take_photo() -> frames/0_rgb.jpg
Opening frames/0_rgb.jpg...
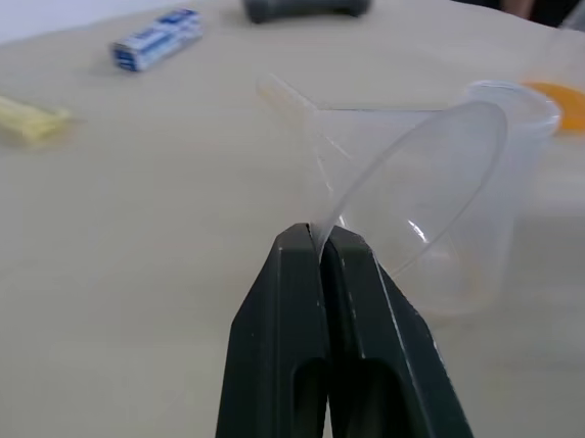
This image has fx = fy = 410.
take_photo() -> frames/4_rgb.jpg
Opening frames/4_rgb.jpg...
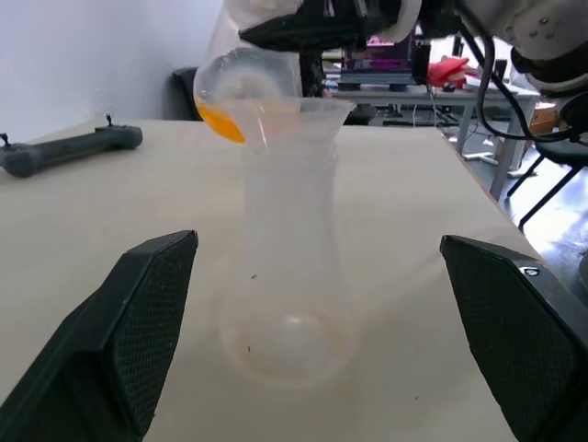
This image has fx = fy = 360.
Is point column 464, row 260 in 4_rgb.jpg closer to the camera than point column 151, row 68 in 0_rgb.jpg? yep
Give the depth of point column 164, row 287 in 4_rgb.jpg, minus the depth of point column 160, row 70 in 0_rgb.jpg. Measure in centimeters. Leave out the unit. -42.5
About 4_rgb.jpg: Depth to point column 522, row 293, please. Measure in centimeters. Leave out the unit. 6.8
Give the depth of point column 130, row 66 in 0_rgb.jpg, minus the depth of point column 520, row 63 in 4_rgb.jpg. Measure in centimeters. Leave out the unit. 20.4
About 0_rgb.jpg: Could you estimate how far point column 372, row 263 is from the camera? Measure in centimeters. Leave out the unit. 7.3
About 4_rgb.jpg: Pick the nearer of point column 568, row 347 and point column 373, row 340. point column 568, row 347
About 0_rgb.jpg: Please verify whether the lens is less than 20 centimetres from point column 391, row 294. yep
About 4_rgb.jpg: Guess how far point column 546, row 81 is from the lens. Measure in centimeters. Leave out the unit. 29.4
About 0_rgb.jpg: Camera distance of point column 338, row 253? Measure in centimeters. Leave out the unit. 7.6
